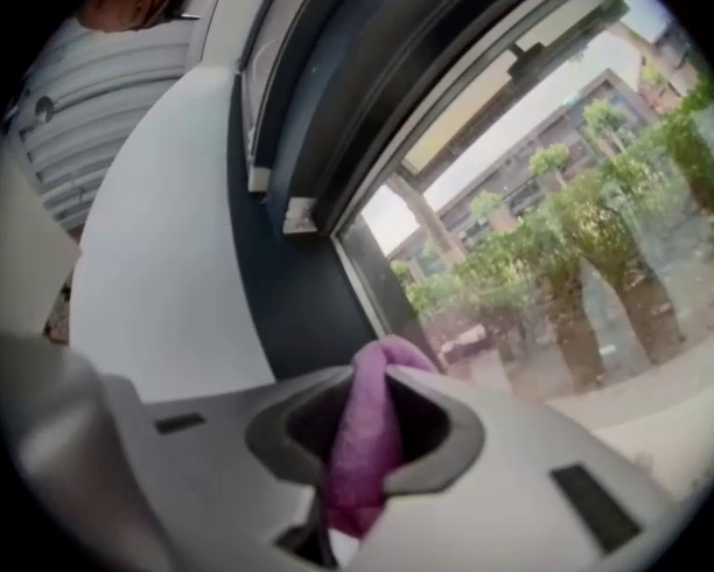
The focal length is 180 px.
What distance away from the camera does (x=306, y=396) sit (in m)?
0.067

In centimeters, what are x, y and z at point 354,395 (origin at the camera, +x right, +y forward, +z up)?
(-0.2, 9.3, -6.3)

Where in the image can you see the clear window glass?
[550, 280]

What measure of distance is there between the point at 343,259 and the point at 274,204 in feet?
0.332

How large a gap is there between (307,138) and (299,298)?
5.57 inches

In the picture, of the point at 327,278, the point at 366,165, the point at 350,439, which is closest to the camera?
the point at 350,439

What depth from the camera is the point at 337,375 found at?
0.303ft

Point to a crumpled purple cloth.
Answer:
(366,438)

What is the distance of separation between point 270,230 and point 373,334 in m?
0.168

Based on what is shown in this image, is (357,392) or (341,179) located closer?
(357,392)

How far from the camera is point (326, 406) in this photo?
78 mm

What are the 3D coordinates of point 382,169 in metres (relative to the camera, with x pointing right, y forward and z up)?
(0.023, 0.151, 0.113)

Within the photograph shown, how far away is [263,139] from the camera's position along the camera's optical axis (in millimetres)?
129

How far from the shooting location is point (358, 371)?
10.0cm

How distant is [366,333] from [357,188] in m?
0.158

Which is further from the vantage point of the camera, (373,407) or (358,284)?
(358,284)

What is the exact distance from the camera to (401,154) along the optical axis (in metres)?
0.136

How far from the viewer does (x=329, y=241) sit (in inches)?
8.66

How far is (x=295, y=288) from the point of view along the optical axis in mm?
178
